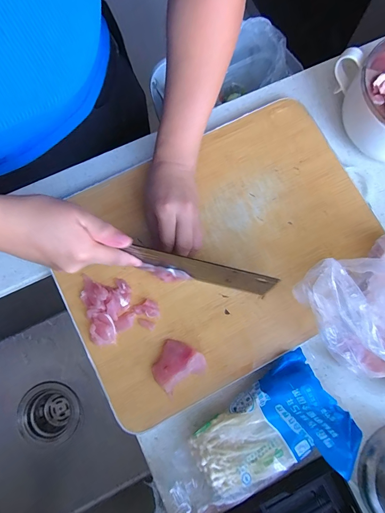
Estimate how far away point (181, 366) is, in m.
0.351
